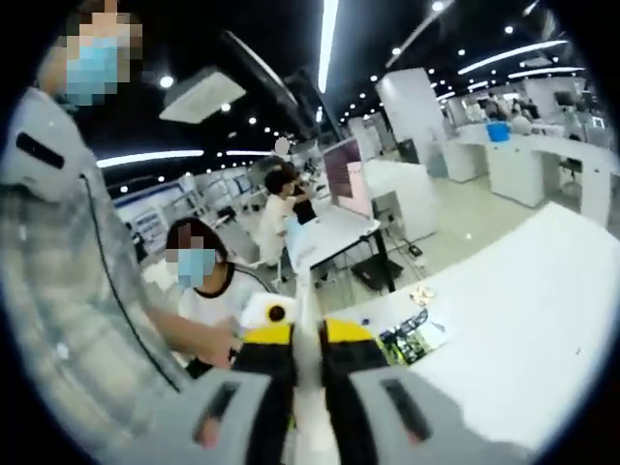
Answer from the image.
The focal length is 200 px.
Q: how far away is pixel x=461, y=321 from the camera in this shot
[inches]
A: 12.8
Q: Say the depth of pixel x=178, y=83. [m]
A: 1.540
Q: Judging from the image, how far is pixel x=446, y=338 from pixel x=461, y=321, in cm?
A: 5.9
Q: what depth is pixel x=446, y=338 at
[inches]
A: 12.2
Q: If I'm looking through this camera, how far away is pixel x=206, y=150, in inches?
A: 178.8
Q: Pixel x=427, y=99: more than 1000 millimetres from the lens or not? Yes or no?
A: Yes
